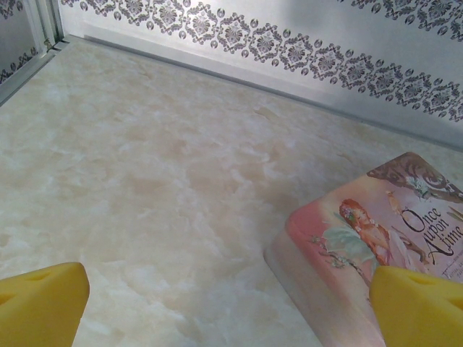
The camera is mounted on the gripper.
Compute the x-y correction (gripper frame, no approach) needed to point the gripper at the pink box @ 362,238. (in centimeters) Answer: It's 12.7cm right and 10.1cm down in the gripper's frame.
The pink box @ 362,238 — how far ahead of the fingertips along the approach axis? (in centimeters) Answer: 14.8cm ahead.
